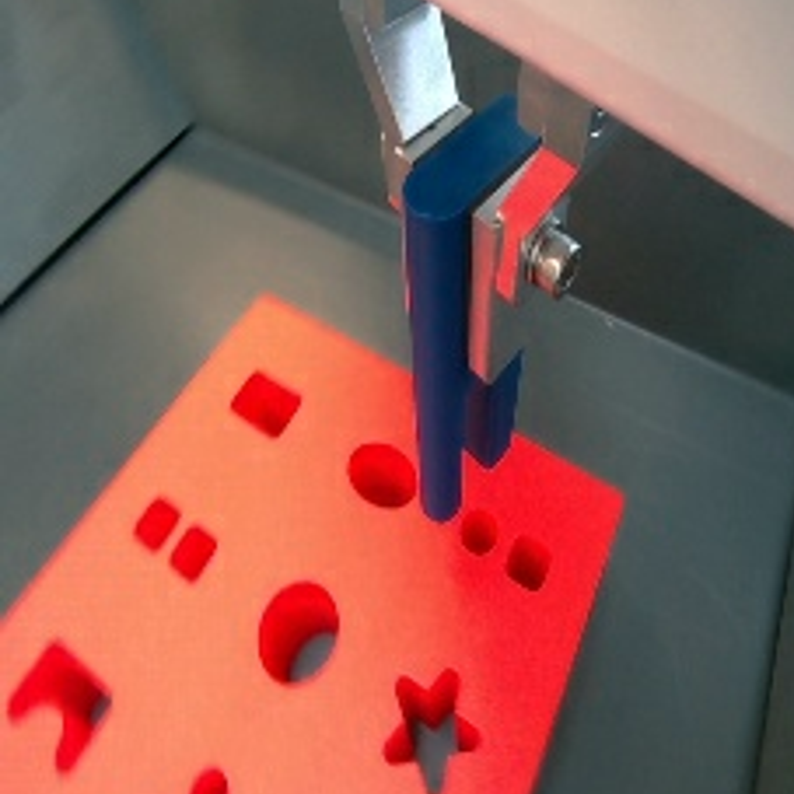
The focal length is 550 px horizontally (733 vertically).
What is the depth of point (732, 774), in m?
0.251
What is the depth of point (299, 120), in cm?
43.6
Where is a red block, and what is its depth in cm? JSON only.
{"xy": [267, 711], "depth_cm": 22.3}
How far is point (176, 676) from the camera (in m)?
0.231
